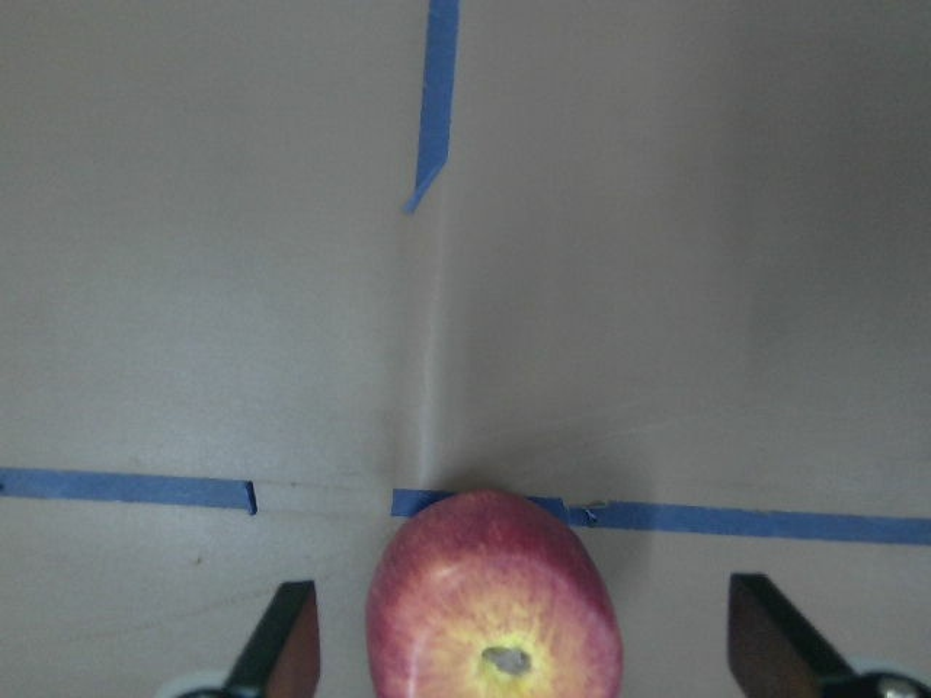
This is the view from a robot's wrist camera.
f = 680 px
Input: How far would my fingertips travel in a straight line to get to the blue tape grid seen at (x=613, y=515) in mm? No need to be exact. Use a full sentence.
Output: The Euclidean distance from the gripper fingertips to the blue tape grid seen at (x=613, y=515) is 88 mm.
